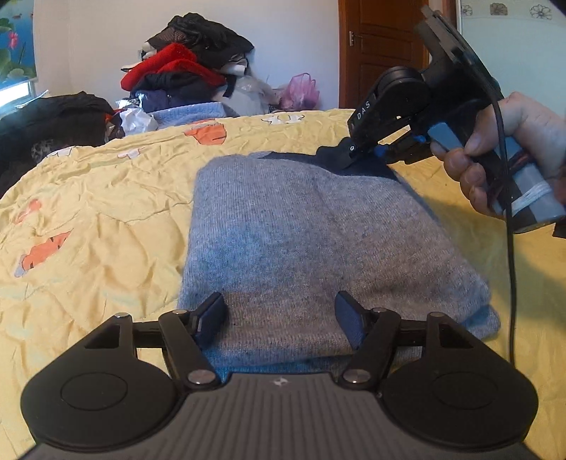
nearest pick (the spot at pixel (184, 160), the spot at pixel (176, 43)) = spot at pixel (184, 160)
the spot at pixel (450, 44) observed depth (cm) = 11.3
sensor-to-spot at pixel (301, 202) distance (cm) = 19.2
